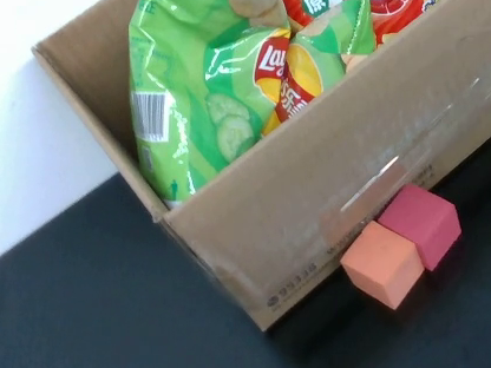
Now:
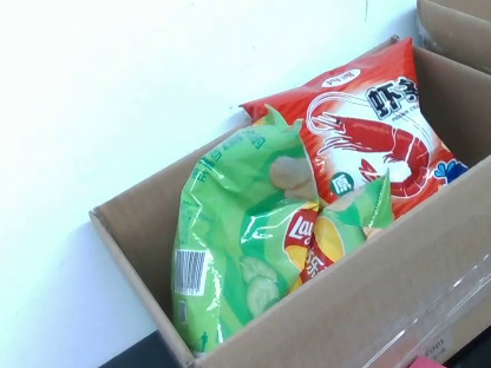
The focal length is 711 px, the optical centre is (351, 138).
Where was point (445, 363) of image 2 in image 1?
[434, 187]
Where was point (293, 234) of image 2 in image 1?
[263, 65]
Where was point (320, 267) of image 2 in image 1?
[296, 100]
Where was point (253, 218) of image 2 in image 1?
[216, 51]
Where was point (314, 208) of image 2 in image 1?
[285, 34]
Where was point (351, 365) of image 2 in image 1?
[336, 201]
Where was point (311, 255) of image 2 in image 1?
[285, 87]
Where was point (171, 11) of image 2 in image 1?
out of view
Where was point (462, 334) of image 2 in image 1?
[451, 158]
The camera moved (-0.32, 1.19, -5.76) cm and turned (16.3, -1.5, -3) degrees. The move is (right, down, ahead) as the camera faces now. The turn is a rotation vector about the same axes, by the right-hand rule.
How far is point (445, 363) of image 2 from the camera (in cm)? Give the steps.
Match in image 1: (434, 187)
Lens distortion: small
Corrected for the turn = (434, 187) rotated by (-16.3, 1.5, 3) degrees = (451, 406)
Disparity in y = 406 − 363 = 43 px
Pixels from centre = 406 − 138 = 268 px
Depth = (focal length × move down − pixels from centre × move ahead) / disparity = (711 × 1.19 − 268 × (-5.76)) / 43 = (846.09 − (-1543.68)) / 43 = 2389.77 / 43 = 55.6 cm
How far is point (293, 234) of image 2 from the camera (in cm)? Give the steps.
Match in image 1: (263, 65)
Lens distortion: small
Corrected for the turn = (263, 65) rotated by (-16.3, 1.5, 3) degrees = (280, 265)
Disparity in y = 265 − 234 = 31 px
Pixels from centre = 265 − 138 = 127 px
Depth = (focal length × move down − pixels from centre × move ahead) / disparity = (711 × 1.19 − 127 × (-5.76)) / 31 = (846.09 − (-731.52)) / 31 = 1577.61 / 31 = 50.9 cm
